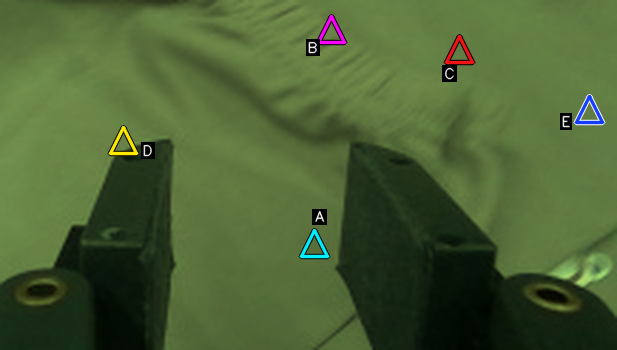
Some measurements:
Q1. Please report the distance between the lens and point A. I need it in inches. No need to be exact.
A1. 7 inches

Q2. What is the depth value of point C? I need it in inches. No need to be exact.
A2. 9 inches

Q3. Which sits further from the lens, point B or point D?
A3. point B

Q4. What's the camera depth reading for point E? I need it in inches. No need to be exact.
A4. 9 inches

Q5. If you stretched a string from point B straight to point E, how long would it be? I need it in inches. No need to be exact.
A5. 3 inches

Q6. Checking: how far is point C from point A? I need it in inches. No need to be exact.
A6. 4 inches

